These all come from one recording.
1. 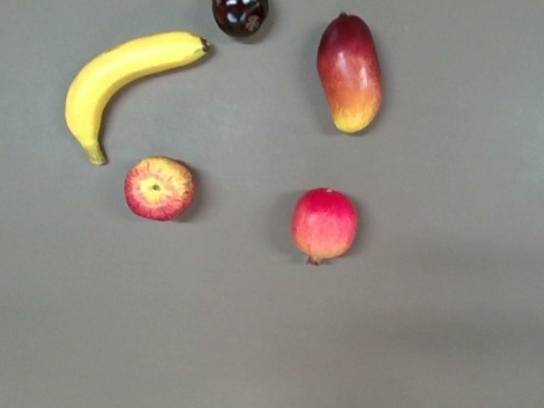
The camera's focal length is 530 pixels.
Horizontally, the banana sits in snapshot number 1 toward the left.
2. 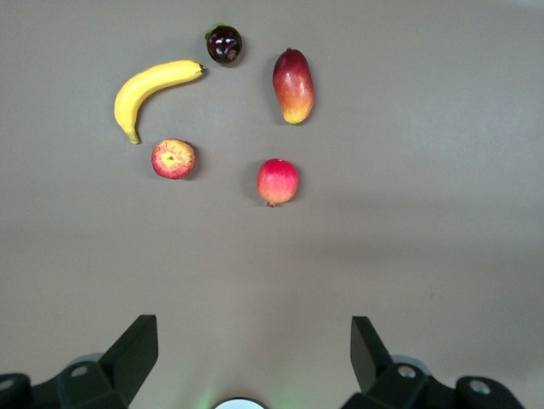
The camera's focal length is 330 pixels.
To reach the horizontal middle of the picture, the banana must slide right.
